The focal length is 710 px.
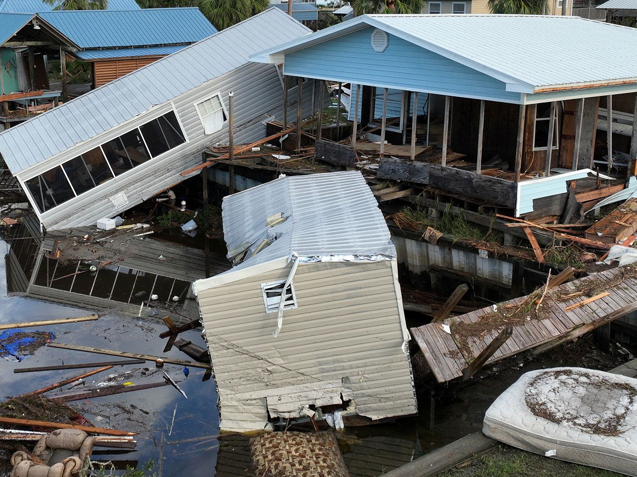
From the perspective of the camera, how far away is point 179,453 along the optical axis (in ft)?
34.8

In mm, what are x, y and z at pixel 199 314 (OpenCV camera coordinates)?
(-2547, 1604, 15153)

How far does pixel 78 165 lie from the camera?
62.2ft

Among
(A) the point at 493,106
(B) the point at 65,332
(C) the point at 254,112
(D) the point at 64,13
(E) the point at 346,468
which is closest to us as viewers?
(E) the point at 346,468

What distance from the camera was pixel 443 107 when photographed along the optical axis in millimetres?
20282

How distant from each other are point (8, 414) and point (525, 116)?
11941 millimetres

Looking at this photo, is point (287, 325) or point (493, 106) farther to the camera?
point (493, 106)

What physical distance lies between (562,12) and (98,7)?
78.2ft

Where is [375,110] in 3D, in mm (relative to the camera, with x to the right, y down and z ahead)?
(1910, -4327, 23901)

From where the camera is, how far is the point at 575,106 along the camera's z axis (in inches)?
691

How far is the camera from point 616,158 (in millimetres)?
18908

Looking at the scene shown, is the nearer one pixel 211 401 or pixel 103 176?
pixel 211 401

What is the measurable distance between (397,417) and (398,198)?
7.11 meters

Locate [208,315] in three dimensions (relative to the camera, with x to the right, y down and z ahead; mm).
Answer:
(-1587, 1102, 10251)

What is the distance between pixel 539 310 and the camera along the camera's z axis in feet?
38.8

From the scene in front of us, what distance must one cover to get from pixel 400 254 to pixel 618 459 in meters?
8.35

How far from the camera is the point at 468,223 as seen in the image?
15.8 meters

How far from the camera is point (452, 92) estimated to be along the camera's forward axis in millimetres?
15850

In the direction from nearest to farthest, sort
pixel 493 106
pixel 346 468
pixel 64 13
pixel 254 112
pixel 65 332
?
pixel 346 468
pixel 65 332
pixel 493 106
pixel 254 112
pixel 64 13

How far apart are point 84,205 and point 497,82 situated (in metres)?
11.5

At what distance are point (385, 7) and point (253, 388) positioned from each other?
23.0 meters

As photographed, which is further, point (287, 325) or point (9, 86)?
point (9, 86)

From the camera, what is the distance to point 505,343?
11279mm
